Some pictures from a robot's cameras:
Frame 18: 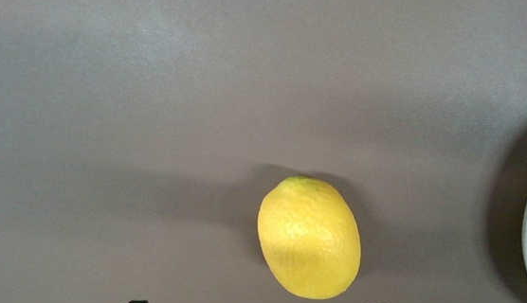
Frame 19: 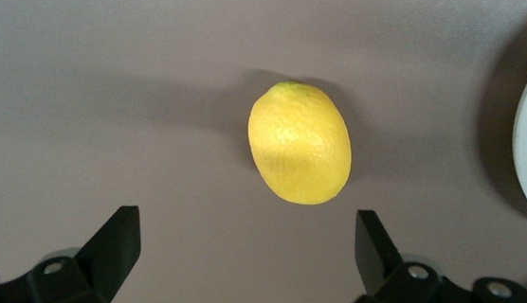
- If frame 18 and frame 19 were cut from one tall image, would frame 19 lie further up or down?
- down
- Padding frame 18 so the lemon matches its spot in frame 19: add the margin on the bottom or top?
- bottom
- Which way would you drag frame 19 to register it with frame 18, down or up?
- down
